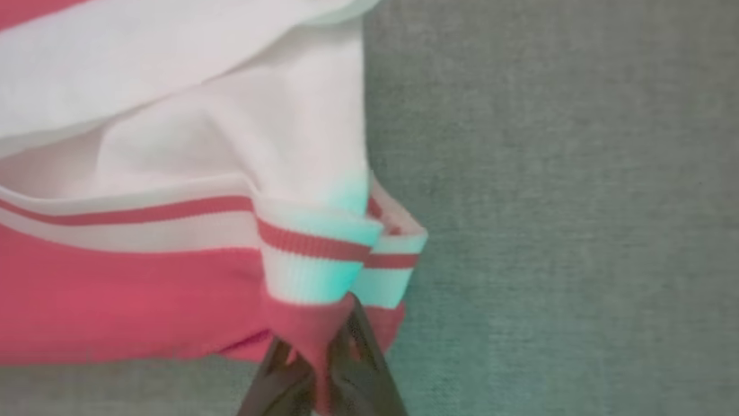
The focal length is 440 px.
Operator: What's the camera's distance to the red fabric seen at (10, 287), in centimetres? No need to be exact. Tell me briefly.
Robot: The camera is separated from the red fabric seen at (10, 287) by 11 centimetres.
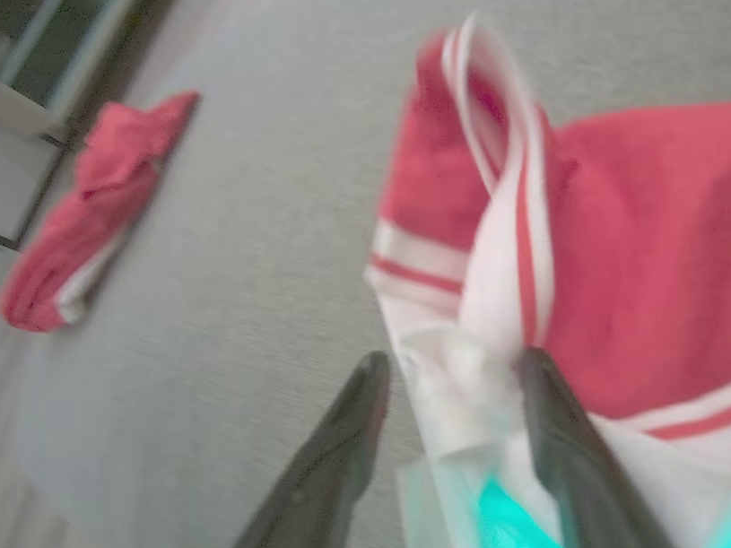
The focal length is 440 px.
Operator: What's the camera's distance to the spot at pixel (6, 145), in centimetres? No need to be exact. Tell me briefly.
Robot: The camera is separated from the spot at pixel (6, 145) by 192 centimetres.
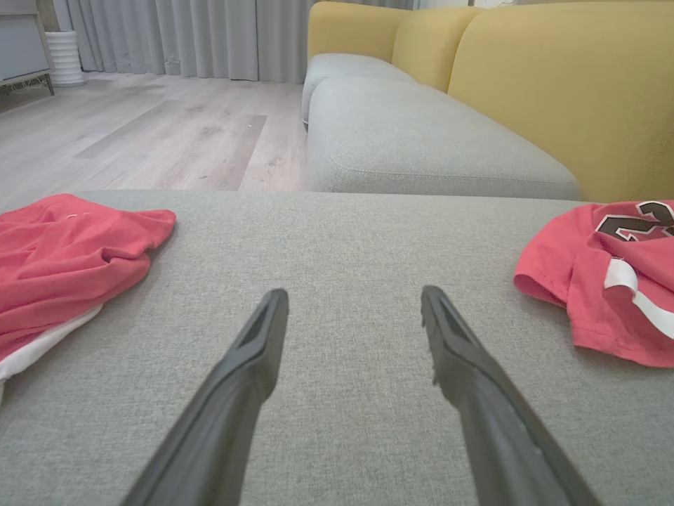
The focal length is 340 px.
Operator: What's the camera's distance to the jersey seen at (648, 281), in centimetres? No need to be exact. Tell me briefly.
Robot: The camera is separated from the jersey seen at (648, 281) by 25 centimetres.
